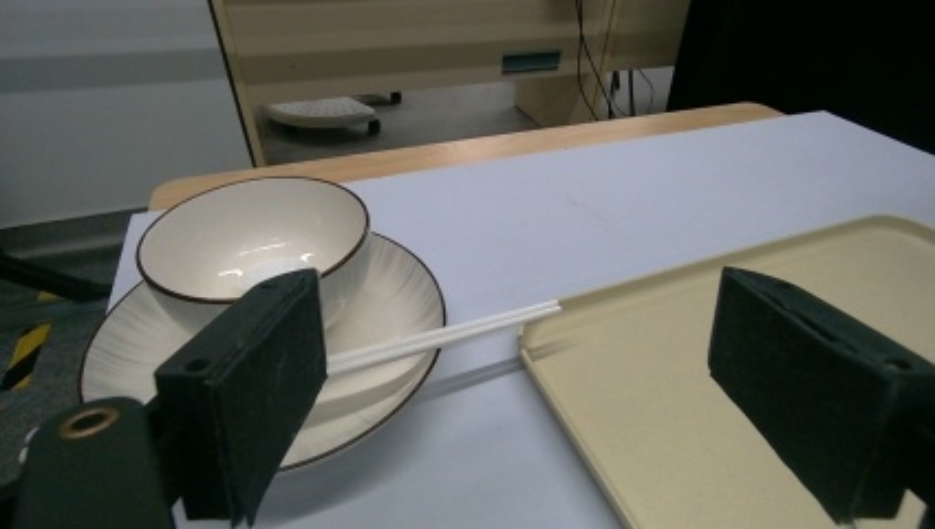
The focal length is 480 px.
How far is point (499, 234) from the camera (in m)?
0.379
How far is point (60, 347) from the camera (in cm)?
109.2
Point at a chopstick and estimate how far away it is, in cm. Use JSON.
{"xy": [364, 358], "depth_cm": 23.3}
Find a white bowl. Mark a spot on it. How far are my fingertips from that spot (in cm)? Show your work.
Where the fingertips would meet: pixel (508, 296), depth ≈ 11.4 cm
White bowl: pixel (261, 228), depth ≈ 29.1 cm
Ahead = object depth - fingertip depth = 29.1 - 11.4 = 17.7 cm
Right of the fingertips ≈ -13.6 cm
Down from the fingertips ≈ -3.0 cm
Straight-line distance = √(ahead² + right² + down²) = √(17.7² + (-13.6)² + (-3.0)²) = 22.5 cm
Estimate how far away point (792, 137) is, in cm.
56.2
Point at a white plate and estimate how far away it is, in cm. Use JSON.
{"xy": [398, 307], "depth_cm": 29.6}
